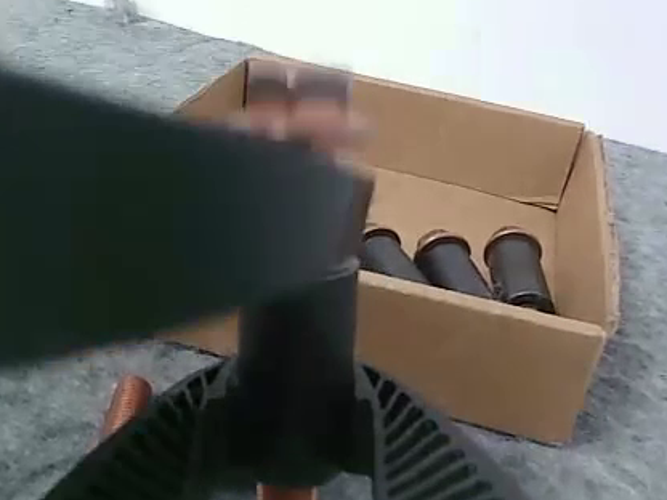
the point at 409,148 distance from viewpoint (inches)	13.0
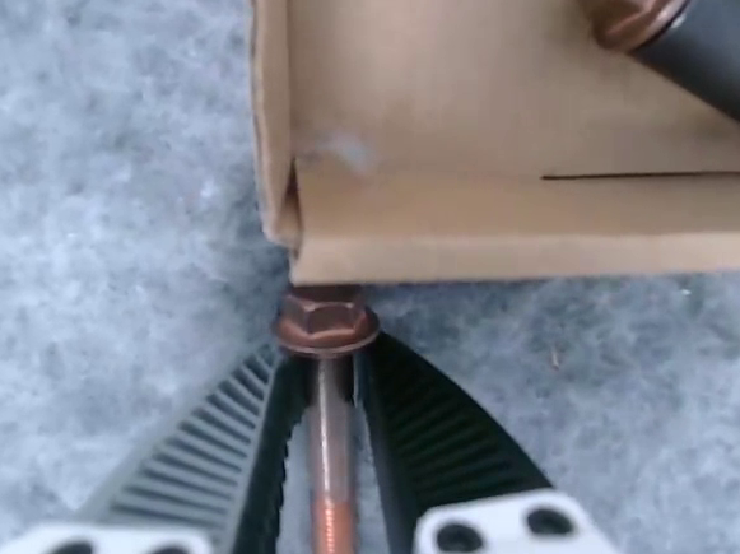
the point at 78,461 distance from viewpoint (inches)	5.2
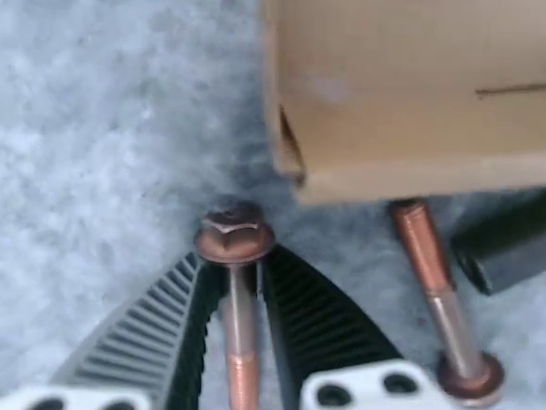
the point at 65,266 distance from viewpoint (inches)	4.7
